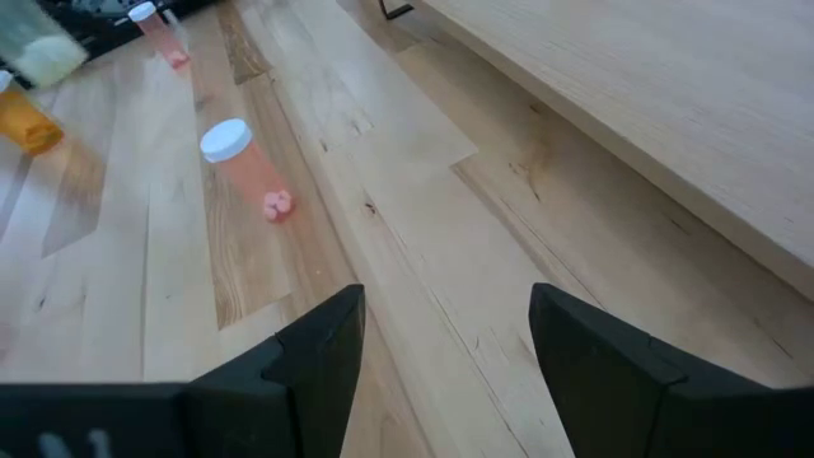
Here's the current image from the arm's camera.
width of the pink bottle at (230, 150) in scene: 0.024 meters.
the pink bottle at (230, 150) longest dimension: 0.065 meters.
more remote of the pink bottle at (230, 150) and the yellowish bottle at (29, 127): The yellowish bottle.
